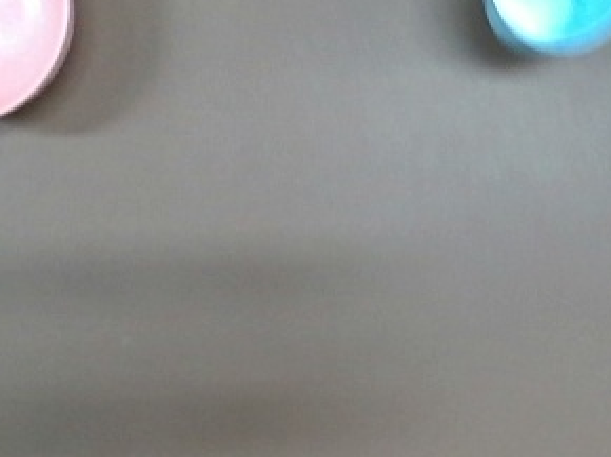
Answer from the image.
Input: How far is pixel [479, 297] from where the picture was taken?
Output: 51.8 cm
Input: Tell me the distance between the camera and pixel [20, 201].
Output: 53.9 cm
Input: how far apart pixel [479, 297] and pixel [20, 201]
Output: 29.9 cm
Input: What distance separates pixel [574, 306] from pixel [392, 127]?
Output: 16.3 cm
Input: Depth reading at pixel [287, 177]?
Output: 52.5 cm
Input: depth from camera for pixel [574, 306]
Output: 51.3 cm
Input: For this image, determine the depth of pixel [392, 127].
Output: 51.7 cm
Input: Estimate the distance between the camera and pixel [266, 443].
Output: 53.4 cm
